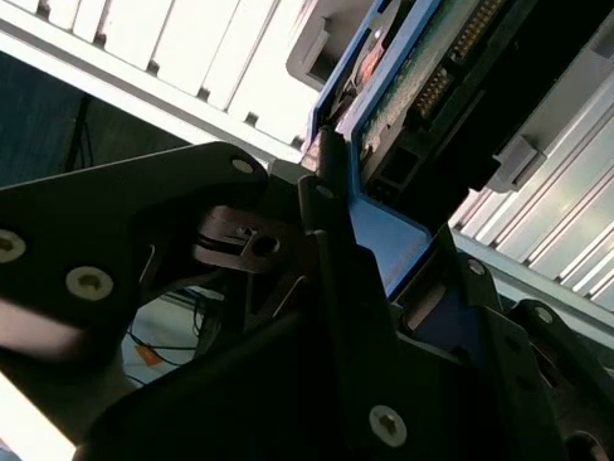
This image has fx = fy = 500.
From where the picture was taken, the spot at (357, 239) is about 13.7cm away.
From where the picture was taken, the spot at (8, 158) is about 131.4cm away.
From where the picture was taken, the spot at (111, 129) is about 124.6cm away.
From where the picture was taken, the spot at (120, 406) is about 6.2cm away.
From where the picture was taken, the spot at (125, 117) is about 122.9cm away.
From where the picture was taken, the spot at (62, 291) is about 7.0cm away.
